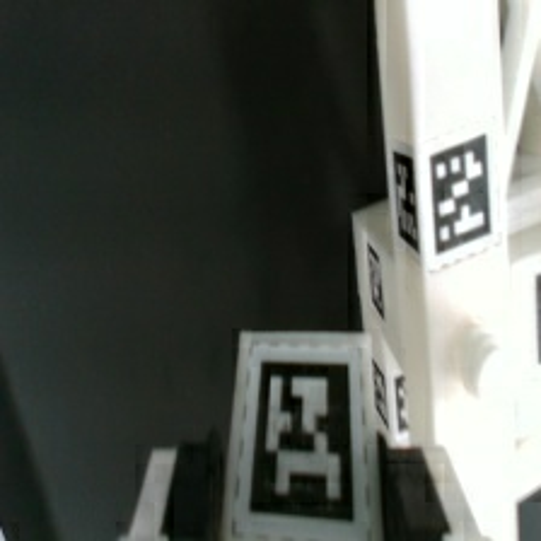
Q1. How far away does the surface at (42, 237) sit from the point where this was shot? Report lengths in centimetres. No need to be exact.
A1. 22 cm

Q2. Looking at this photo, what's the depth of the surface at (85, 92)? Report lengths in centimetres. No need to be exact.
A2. 21 cm

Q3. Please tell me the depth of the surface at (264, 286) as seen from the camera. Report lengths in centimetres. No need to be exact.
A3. 23 cm

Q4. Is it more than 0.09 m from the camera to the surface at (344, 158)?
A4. yes

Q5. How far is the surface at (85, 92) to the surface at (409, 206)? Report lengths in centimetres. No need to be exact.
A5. 18 cm

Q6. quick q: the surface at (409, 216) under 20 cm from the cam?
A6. yes

